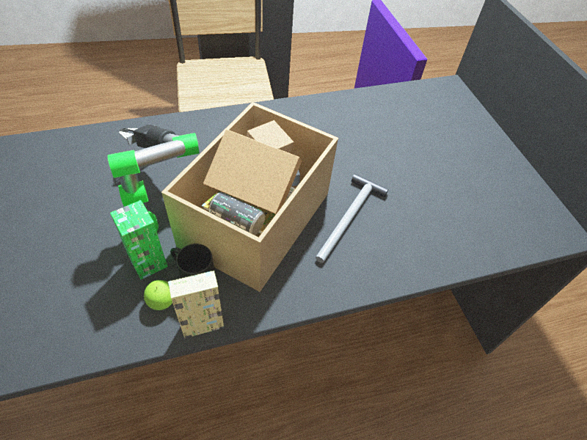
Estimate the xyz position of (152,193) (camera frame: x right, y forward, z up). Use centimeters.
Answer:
(-40.5, 128.9, 7.5)

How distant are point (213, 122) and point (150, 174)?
0.29m

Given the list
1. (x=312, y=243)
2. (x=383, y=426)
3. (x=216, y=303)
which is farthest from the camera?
(x=383, y=426)

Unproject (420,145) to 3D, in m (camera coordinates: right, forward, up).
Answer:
(0.419, 1.480, 0.245)

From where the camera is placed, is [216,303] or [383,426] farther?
[383,426]

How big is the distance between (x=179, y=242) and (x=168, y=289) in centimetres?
15.1

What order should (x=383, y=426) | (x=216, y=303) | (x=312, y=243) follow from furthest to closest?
(x=383, y=426) > (x=312, y=243) > (x=216, y=303)

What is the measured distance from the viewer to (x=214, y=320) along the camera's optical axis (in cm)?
101.4

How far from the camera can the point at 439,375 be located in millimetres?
1838

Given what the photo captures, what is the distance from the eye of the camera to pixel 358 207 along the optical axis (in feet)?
4.20

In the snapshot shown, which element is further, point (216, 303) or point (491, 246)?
point (491, 246)

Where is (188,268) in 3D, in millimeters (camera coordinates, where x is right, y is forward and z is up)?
(-268, 1144, -124)

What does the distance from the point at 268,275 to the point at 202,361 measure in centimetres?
86.8

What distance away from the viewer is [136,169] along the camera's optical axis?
3.366 ft

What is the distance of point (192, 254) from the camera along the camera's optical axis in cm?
112.2

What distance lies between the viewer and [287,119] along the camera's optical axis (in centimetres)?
118.8

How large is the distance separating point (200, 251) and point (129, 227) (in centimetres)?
19.4

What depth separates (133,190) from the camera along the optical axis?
1.07 meters

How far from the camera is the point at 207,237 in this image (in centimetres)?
105.5

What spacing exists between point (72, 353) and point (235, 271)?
1.326ft

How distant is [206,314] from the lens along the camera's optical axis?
0.98 m

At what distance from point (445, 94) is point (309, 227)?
812 mm
